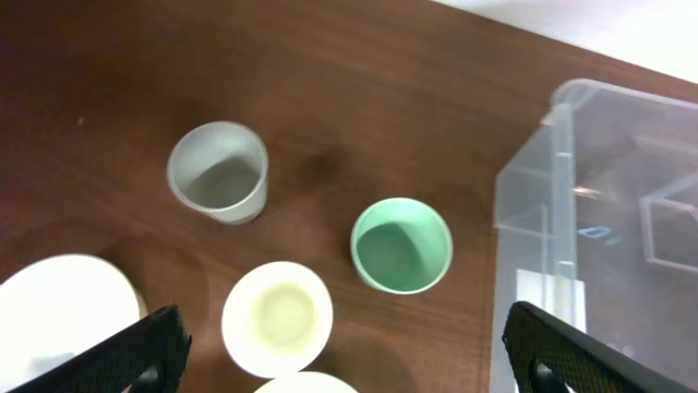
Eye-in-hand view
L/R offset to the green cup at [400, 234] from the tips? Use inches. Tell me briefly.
2.0in to the right.
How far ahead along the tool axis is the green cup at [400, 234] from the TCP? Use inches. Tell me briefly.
Close to 8.9in.
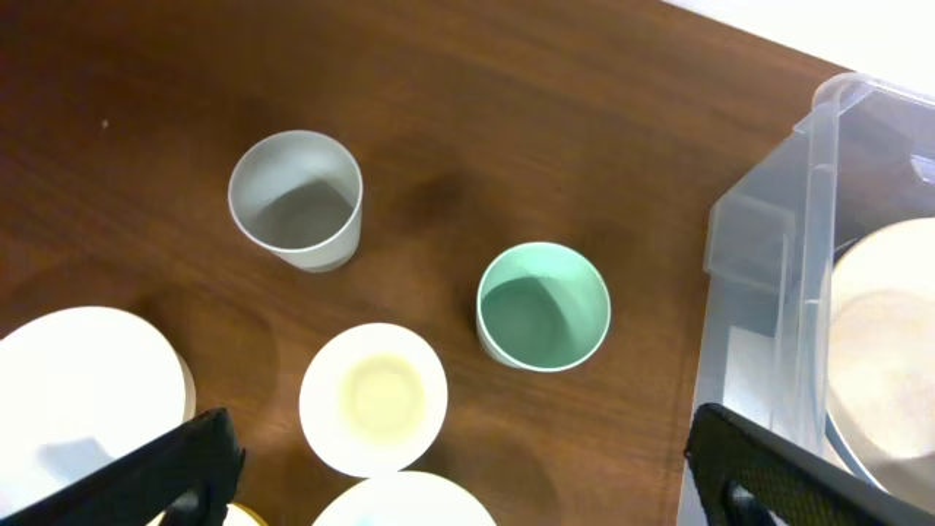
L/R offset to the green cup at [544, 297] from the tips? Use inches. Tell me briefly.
2.2in to the right.
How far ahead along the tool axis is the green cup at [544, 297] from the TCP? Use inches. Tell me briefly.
Close to 9.1in.
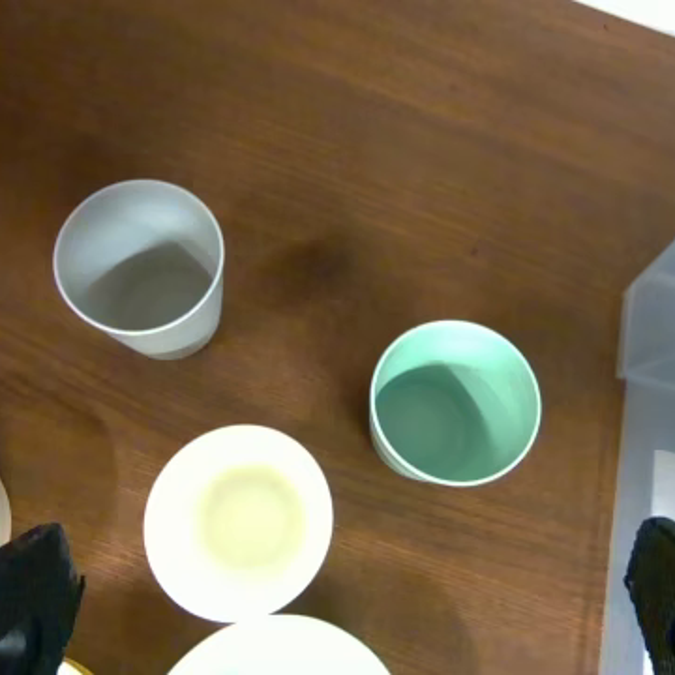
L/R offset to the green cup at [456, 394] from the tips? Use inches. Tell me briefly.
2.2in to the right.
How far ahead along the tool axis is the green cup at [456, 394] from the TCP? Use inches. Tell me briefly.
Close to 9.0in.
